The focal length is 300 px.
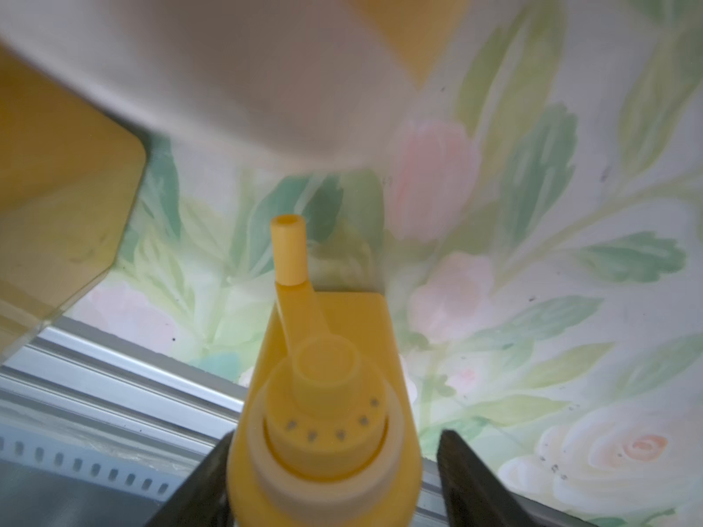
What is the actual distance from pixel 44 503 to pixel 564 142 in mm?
370

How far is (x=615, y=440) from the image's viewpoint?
188 millimetres

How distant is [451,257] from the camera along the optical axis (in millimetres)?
122

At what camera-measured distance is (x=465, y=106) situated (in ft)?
0.311

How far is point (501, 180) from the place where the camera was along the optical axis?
0.107 meters

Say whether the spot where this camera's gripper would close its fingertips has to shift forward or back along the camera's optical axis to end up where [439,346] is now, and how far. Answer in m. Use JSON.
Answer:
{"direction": "forward", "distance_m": 0.053}

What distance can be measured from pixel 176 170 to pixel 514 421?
211 mm

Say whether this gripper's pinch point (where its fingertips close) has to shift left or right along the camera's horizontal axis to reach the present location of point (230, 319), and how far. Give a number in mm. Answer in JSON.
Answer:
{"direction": "left", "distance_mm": 53}

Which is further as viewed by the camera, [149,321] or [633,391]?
[633,391]

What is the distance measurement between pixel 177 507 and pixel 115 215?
85 millimetres

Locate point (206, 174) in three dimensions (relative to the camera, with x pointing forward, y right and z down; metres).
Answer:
(0.102, -0.051, -0.029)

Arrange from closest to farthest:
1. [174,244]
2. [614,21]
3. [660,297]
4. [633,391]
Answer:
[614,21] < [174,244] < [660,297] < [633,391]

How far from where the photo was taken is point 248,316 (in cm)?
13.4

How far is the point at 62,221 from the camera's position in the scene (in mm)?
72

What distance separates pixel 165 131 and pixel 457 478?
13.0 centimetres

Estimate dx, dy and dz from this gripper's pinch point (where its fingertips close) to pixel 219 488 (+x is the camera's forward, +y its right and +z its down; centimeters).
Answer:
(-2.2, -3.0, -0.1)

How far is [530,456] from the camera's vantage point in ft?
0.640

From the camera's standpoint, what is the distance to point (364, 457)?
0.060 m

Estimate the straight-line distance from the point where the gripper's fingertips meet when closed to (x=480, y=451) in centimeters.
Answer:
14.3

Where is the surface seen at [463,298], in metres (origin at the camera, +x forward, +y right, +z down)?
(0.132, 0.049, 0.015)

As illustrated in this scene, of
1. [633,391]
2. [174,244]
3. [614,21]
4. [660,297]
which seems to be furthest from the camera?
[633,391]

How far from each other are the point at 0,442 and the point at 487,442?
0.997ft

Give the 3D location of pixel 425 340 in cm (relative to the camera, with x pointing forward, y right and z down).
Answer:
(14.4, 3.5, 3.5)

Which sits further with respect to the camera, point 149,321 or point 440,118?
point 149,321

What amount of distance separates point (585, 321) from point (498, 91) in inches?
4.29

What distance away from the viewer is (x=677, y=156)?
0.105 m

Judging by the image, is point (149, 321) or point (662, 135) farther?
point (149, 321)
